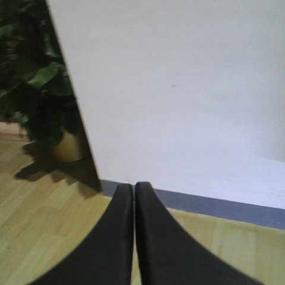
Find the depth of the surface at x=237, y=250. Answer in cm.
119.2 cm
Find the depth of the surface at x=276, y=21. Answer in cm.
82.4 cm
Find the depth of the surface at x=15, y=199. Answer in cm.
164.6 cm
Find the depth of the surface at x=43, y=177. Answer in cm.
178.0 cm
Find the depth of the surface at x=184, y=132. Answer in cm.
114.5 cm
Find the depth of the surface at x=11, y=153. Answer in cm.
207.3 cm
